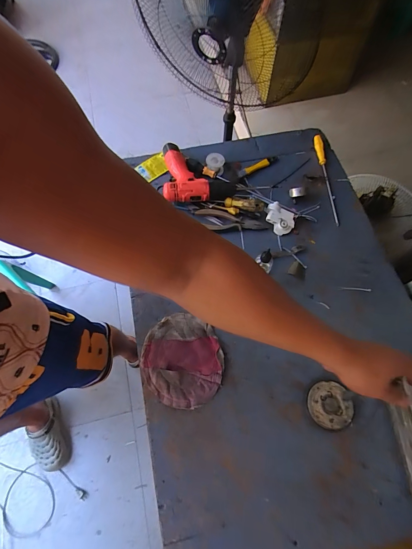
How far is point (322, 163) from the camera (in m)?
0.793
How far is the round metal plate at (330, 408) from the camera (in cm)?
57.7
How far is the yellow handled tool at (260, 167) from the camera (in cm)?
82.5
